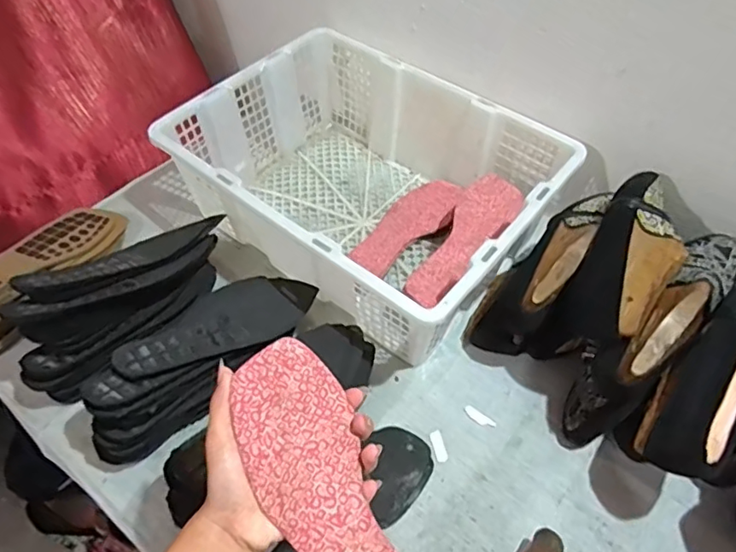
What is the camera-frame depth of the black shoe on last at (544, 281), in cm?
71.9
